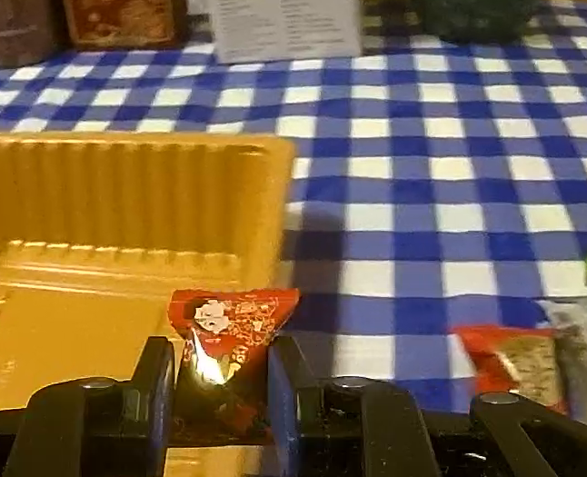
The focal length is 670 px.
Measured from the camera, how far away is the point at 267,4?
22.51 inches

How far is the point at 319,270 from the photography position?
0.37 metres

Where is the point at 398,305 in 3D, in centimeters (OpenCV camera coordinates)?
(5.4, 3.5, 34.6)

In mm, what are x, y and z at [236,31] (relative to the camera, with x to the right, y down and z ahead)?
(-49, -186, 590)

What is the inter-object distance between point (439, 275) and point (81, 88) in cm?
37.8

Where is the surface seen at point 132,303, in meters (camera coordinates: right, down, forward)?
(-0.087, 0.036, 0.361)

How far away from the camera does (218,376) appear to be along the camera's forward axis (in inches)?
5.29

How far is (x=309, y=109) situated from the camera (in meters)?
0.53

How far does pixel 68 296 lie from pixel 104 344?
46 millimetres

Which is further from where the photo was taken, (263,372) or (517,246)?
(517,246)

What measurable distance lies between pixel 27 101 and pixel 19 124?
0.04 m

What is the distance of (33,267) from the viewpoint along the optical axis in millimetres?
384

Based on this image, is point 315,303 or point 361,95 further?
point 361,95

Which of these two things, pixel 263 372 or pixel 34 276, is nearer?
pixel 263 372

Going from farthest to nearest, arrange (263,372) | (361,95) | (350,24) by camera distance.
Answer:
1. (350,24)
2. (361,95)
3. (263,372)

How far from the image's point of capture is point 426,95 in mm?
528

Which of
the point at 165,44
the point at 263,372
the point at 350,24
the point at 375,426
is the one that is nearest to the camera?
the point at 375,426

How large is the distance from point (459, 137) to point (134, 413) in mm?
421

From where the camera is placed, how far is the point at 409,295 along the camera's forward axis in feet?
1.16

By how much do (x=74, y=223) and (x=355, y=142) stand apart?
20.4cm

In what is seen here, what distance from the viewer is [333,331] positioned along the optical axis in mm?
336

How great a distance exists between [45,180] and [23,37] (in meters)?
0.31

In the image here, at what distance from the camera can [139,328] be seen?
1.133ft
